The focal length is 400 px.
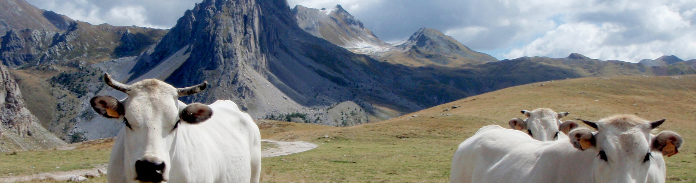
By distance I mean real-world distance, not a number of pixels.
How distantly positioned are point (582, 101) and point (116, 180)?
57315 millimetres

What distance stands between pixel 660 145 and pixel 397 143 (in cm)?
3373

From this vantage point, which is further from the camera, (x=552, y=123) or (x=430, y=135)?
(x=430, y=135)

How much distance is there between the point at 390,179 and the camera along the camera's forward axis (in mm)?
17077

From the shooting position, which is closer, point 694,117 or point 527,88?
point 694,117

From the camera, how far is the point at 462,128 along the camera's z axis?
42.2 meters

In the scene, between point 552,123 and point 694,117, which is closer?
point 552,123

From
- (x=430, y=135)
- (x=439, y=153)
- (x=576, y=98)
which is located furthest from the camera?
(x=576, y=98)

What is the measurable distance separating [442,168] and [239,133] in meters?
14.7

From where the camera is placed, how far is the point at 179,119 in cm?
496

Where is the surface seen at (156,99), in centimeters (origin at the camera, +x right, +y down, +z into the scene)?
(-223, 10, 463)

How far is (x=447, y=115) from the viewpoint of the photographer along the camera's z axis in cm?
4830

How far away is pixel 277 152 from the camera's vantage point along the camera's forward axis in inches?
1280

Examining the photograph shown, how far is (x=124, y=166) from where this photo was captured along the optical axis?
187 inches

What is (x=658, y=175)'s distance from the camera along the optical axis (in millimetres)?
4636

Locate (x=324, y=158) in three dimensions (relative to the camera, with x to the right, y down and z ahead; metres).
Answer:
(-1.53, 4.31, 25.70)

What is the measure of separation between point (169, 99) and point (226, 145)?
2.29 m

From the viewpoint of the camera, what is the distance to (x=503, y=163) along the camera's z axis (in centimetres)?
608

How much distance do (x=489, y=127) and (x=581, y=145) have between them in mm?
3545

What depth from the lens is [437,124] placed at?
4486 cm

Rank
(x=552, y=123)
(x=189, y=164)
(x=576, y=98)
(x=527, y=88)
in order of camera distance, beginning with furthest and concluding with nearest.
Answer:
(x=527, y=88) > (x=576, y=98) > (x=552, y=123) > (x=189, y=164)

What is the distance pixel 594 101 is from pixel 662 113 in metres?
7.35

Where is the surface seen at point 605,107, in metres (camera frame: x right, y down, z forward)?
(31.07, 1.88, 48.74)
